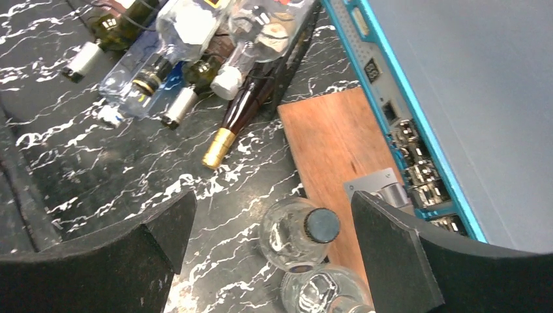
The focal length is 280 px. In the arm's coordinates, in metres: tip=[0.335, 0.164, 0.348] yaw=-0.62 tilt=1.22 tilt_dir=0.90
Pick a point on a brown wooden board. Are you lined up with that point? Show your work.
Brown wooden board: pixel (338, 147)
Spot straight below the gripper: (249, 238)
Error right in the image ≈ 0.158 m
Error up in the image ≈ 0.159 m
Image right, in the arm's axes = (cos(yaw), sin(yaw)) = (cos(-0.62), sin(-0.62)) = (0.814, -0.581)
Image up, in the arm's axes = (-sin(yaw), cos(yaw)) = (0.581, 0.814)
Move = error right × image right + error up × image up = 0.158 × (0.814, -0.581) + 0.159 × (0.581, 0.814) = (0.221, 0.038) m
Target = tip + move = (0.335, 0.164) + (0.221, 0.038) = (0.556, 0.202) m
Length of the move = √(0.221² + 0.038²) = 0.224 m
Lined up (within 0.02 m)? 0.224 ≥ 0.02, so no
